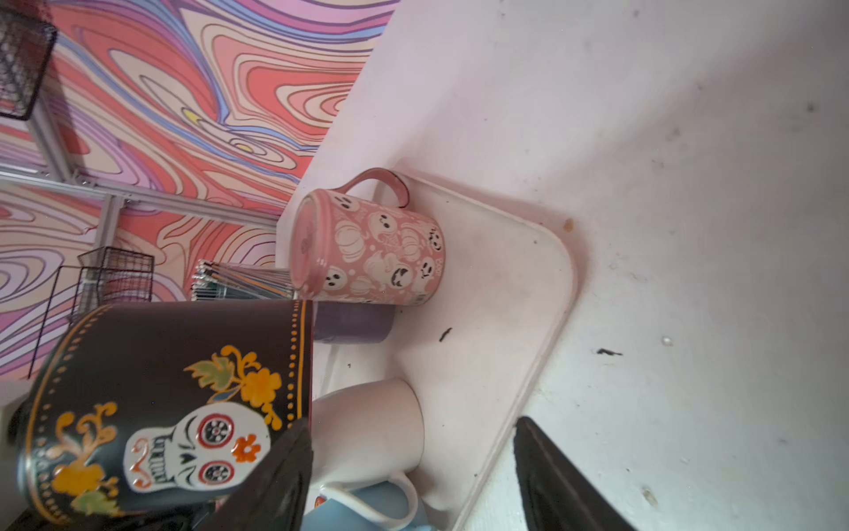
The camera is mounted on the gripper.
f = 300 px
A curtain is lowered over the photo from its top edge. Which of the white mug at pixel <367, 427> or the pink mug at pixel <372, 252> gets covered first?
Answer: the pink mug
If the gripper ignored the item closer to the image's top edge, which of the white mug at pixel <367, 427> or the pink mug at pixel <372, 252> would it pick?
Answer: the white mug
